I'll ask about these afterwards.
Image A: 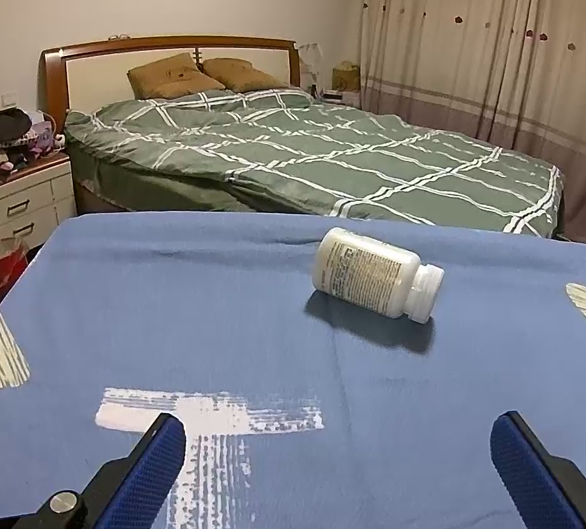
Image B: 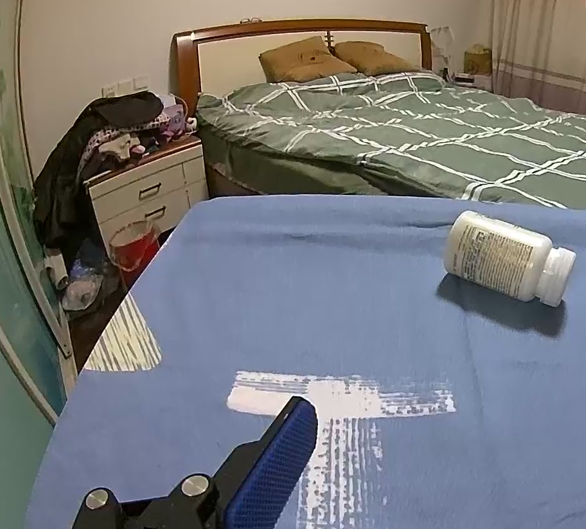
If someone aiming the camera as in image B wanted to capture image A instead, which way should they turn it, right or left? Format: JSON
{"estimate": "right"}
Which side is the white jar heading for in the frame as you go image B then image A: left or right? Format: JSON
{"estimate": "left"}
